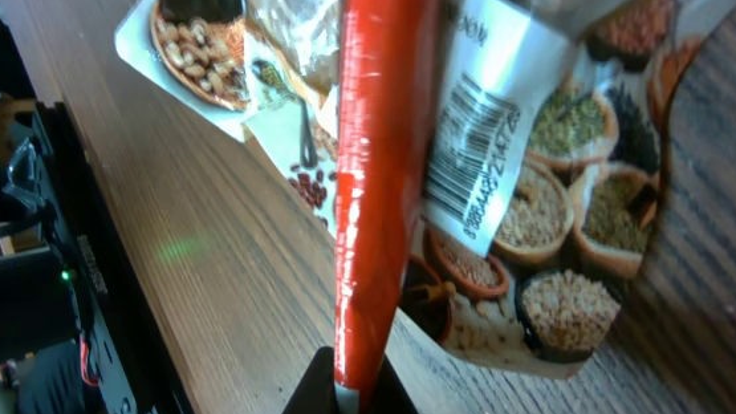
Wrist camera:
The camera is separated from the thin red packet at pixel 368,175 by 6.6 cm.
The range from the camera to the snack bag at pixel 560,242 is 7.2 cm.
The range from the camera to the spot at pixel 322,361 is 8.3 cm.
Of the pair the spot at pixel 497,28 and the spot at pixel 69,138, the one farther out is the spot at pixel 69,138.
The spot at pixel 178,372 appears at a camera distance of 27.1 cm.
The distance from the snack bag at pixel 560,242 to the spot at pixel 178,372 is 27.0 cm.
